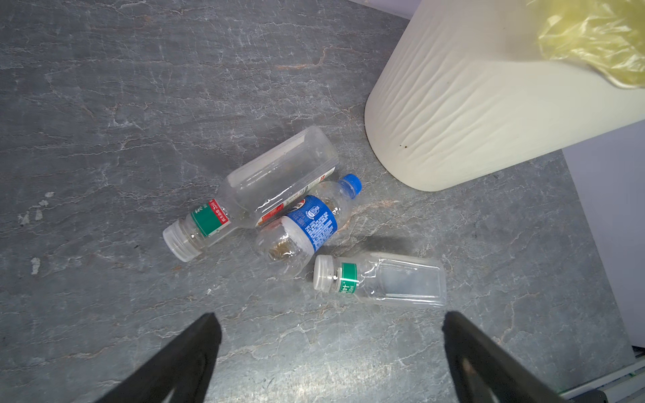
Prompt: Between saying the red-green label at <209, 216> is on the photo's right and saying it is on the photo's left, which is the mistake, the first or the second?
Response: the first

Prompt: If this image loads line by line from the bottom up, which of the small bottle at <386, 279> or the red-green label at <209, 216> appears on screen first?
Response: the small bottle

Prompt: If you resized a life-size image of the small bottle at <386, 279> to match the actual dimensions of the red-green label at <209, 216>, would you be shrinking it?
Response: yes

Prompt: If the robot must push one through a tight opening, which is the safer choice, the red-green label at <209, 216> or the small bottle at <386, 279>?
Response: the red-green label

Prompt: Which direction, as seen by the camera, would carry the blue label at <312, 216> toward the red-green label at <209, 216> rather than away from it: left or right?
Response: left

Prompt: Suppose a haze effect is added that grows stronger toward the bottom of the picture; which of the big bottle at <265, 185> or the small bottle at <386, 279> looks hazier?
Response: the small bottle

